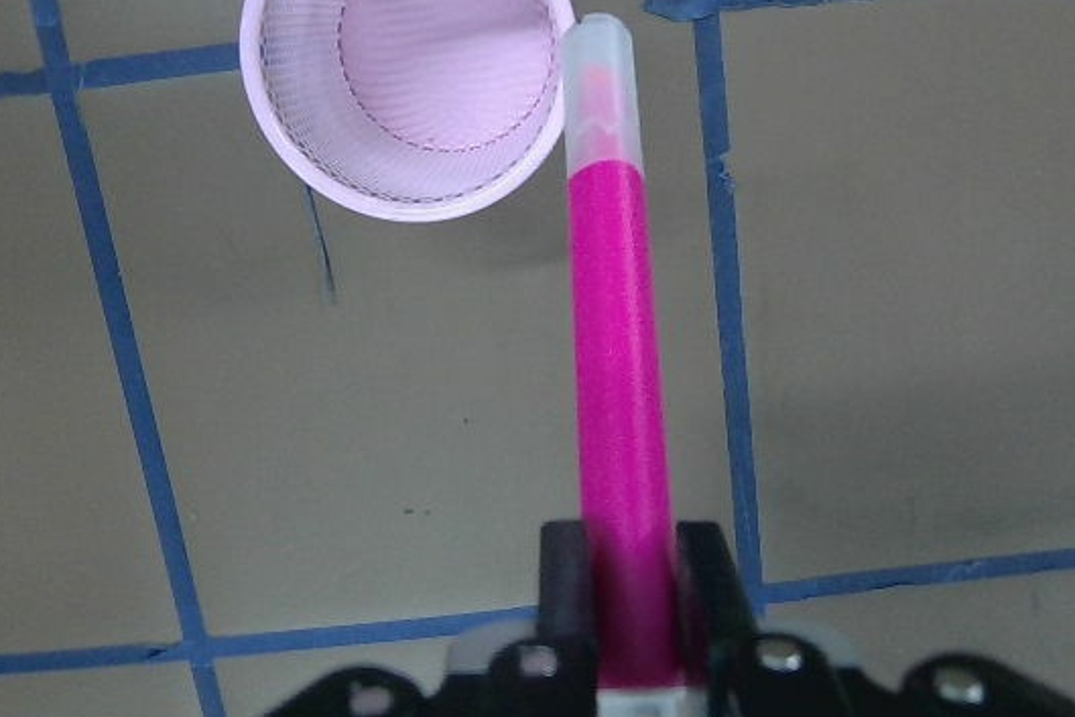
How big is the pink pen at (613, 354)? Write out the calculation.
Physical span ≈ 12.9 cm
Edge pixels: (586, 17), (641, 687)
Span in the image = √((641 − 586)² + (687 − 17)²) = 672 px
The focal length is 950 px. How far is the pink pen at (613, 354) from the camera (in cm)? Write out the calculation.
Depth = focal length × physical span / span in the image = 950 × 12.9 / 672 = 18.2 cm
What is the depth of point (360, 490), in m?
0.39
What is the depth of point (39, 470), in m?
0.39
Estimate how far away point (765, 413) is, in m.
0.38
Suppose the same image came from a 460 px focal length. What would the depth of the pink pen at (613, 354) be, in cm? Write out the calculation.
Depth = focal length × physical span / span in the image = 460 × 12.9 / 672 = 8.8 cm
